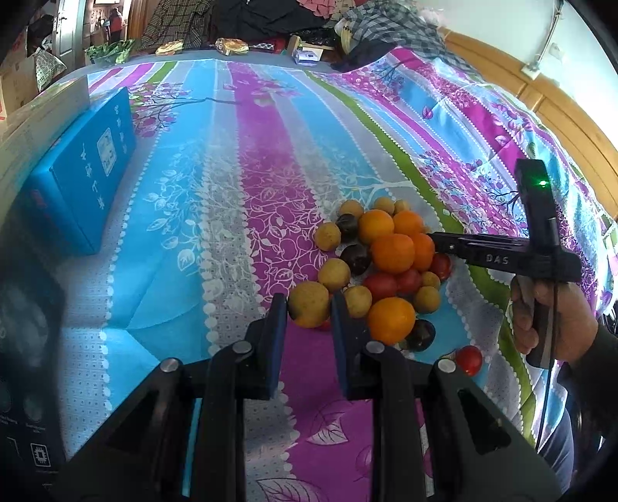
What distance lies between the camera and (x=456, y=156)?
1.654ft

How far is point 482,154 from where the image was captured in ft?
1.530

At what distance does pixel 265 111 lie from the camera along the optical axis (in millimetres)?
348

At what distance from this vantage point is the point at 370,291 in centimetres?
17.6

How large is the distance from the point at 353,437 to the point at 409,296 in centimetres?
12.5

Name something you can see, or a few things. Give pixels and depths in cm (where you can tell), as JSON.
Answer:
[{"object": "lone tomato", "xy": [468, 359], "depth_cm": 14.7}, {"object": "blue box", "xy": [83, 174]}, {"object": "yellow-brown fruit", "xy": [308, 304], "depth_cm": 11.8}]

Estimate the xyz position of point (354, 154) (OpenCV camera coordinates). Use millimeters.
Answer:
(74, -137, 333)

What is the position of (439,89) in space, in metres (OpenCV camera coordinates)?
(0.417, -0.486, 0.526)

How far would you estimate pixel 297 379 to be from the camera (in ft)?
0.436

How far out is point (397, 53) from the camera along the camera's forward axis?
0.621 metres

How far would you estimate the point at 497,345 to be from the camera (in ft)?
0.595

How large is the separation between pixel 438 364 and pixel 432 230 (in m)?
0.246

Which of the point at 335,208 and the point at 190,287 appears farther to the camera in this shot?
the point at 335,208

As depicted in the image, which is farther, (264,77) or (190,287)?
(264,77)

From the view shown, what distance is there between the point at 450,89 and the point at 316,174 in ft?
2.077

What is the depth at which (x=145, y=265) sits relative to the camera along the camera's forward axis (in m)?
0.141
